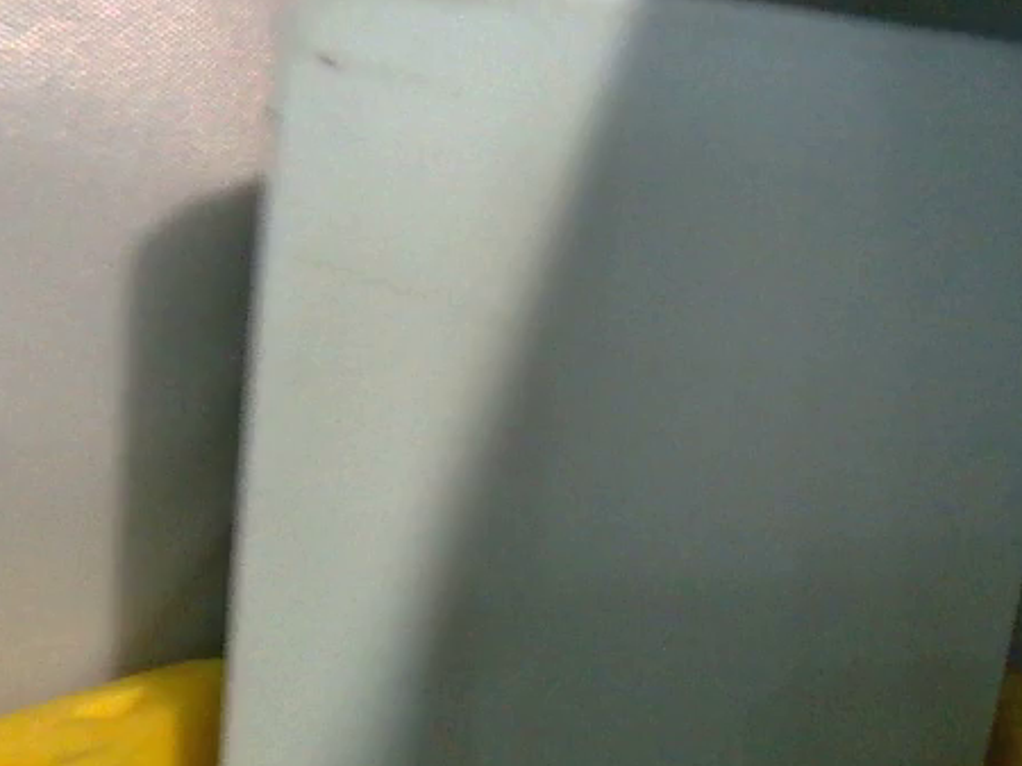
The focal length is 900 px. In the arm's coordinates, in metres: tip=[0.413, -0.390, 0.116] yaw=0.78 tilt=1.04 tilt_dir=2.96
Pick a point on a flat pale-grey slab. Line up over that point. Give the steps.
Flat pale-grey slab: pixel (643, 471)
Spot straight below the gripper: (583, 709)
Offset right in the picture ≈ 0.027 m
Offset up in the picture ≈ 0.017 m
Picture right, in the arm's axes = (cos(yaw), sin(yaw)) = (cos(0.78), sin(0.78)) = (0.711, 0.703)
Picture up, in the arm's axes = (-sin(yaw), cos(yaw)) = (-0.703, 0.711)
Move = offset right × picture right + offset up × picture up = 0.027 × (0.711, 0.703) + 0.017 × (-0.703, 0.711) = (0.007, 0.031) m
New position = tip + move = (0.413, -0.390) + (0.007, 0.031) = (0.420, -0.359) m
Distance to move = √(0.007² + 0.031²) = 0.032 m
Lined up to begin with (within 0.02 m)? 0.032 ≥ 0.02, so no
